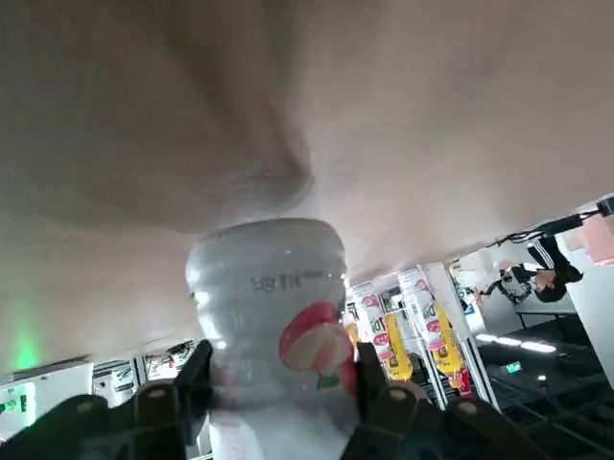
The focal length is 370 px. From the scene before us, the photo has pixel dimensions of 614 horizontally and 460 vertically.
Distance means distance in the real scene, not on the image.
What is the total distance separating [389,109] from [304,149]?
0.03 meters

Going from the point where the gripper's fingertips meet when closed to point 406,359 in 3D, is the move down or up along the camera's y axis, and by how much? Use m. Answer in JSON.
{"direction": "down", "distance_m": 0.285}

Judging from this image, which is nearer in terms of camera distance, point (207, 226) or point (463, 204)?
point (207, 226)

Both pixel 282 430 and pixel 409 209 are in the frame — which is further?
pixel 409 209

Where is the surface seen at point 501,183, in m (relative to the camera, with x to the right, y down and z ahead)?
(0.131, -0.035, 0.251)

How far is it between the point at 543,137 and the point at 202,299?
0.17 meters

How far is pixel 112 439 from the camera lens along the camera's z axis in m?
0.10

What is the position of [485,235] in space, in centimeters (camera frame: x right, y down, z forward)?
(29.7, 0.0, 62.1)

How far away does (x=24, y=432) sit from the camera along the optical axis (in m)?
0.09

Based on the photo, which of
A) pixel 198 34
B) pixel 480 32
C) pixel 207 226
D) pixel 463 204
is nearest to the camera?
pixel 198 34

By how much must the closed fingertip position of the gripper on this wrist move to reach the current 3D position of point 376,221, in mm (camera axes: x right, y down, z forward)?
(54, -60, 96)

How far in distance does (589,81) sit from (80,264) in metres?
0.21

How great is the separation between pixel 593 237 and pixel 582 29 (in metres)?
1.19

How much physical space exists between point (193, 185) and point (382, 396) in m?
0.08

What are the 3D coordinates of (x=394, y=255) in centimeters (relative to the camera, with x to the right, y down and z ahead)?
(11.9, 2.8, 51.6)

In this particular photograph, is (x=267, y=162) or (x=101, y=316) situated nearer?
(x=267, y=162)

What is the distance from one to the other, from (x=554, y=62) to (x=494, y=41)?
0.03 meters

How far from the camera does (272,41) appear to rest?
0.225ft

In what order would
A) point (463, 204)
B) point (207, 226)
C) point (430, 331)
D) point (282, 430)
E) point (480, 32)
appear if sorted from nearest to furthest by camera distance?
point (480, 32) < point (282, 430) < point (207, 226) < point (463, 204) < point (430, 331)

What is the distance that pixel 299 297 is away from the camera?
4.46 inches

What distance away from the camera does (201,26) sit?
0.06 m

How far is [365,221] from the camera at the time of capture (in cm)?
24.2

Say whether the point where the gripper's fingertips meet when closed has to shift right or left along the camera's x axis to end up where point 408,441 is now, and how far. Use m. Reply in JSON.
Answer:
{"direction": "right", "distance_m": 0.031}

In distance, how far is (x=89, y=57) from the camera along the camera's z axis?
60mm

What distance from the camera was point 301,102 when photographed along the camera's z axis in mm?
90

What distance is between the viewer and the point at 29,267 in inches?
5.72

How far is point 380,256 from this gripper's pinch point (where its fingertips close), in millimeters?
324
